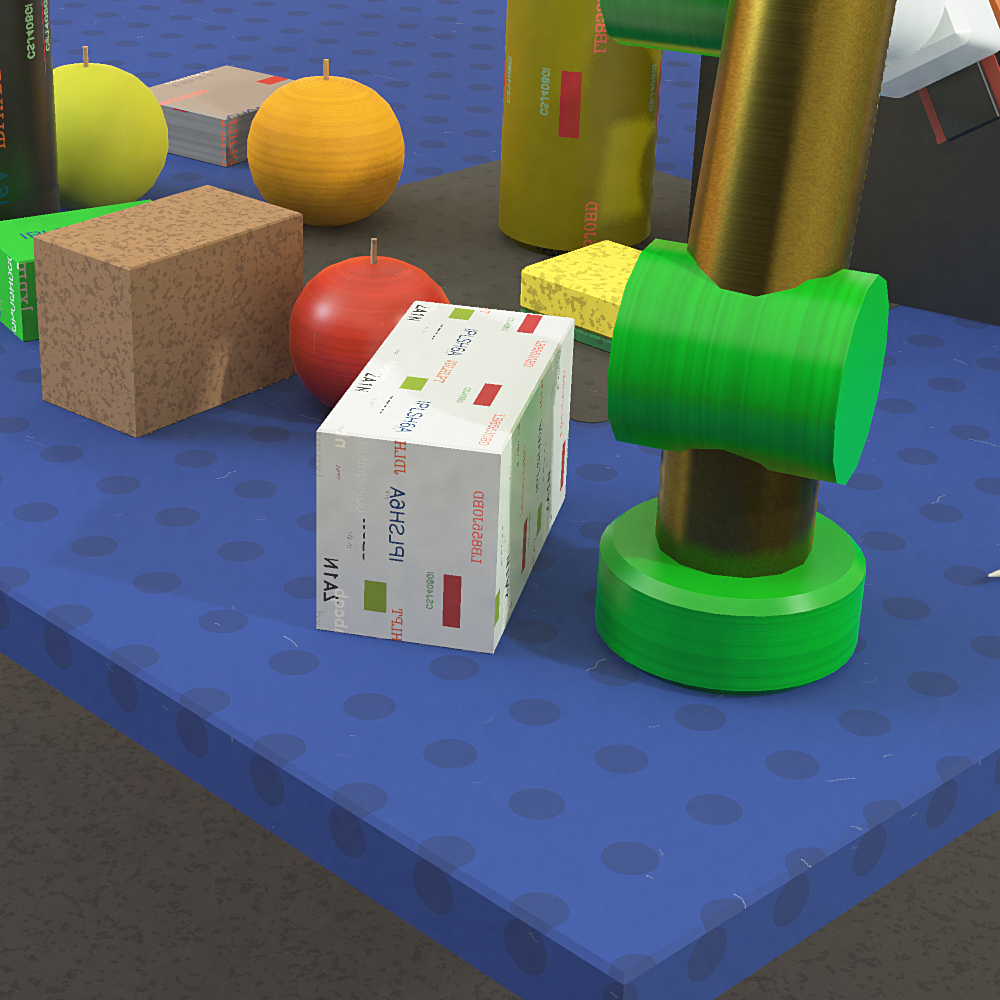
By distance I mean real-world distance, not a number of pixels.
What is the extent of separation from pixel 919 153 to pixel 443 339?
1.079 feet

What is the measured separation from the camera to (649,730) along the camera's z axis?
675mm

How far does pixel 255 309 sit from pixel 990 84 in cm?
31.5

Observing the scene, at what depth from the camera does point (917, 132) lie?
0.99 m

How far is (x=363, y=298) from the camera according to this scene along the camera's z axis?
2.795 ft

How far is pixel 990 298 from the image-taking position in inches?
39.61

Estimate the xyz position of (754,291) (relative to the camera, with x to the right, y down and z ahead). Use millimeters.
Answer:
(77, -63, 662)

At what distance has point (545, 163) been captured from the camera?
1.05 meters

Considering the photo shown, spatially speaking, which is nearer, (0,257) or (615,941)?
(615,941)

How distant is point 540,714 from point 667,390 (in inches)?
4.28

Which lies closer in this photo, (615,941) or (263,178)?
(615,941)

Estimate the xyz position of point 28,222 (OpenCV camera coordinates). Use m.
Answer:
(-0.212, -0.125, 0.979)

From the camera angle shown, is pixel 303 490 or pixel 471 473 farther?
pixel 303 490

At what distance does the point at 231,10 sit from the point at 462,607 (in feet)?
3.00

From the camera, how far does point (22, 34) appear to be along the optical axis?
3.174 feet

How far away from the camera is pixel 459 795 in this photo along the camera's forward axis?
0.64 metres

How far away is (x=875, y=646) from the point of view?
72.9 centimetres
